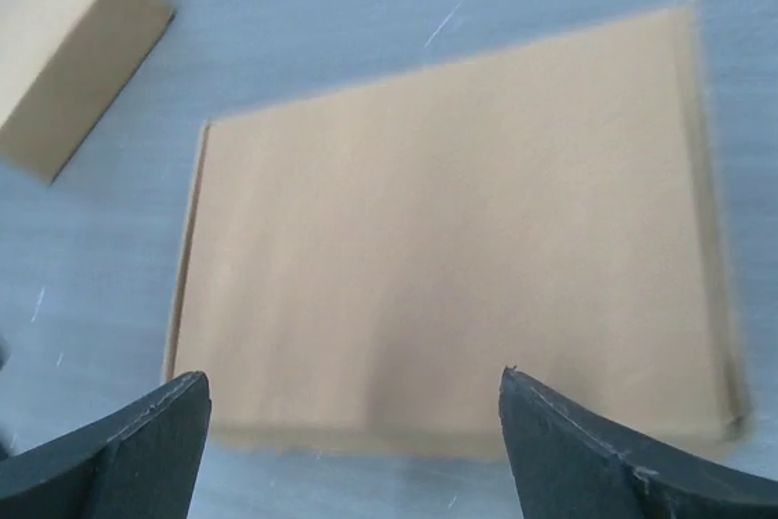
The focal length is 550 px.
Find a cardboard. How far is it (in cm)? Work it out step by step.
Location: (407, 235)
Edges: (174, 302), (715, 224)
Size in the image = √((715 − 174)² + (302 − 224)²) = 547 px
True size ≈ 25.4 cm
Distance from the camera = focal length × true size ÷ size in the image = 550 × 25.4 ÷ 547 = 25.5 cm
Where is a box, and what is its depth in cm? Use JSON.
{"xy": [32, 54], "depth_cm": 43.8}
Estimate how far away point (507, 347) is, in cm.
21.9
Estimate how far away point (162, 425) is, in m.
0.113
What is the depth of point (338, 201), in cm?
27.2
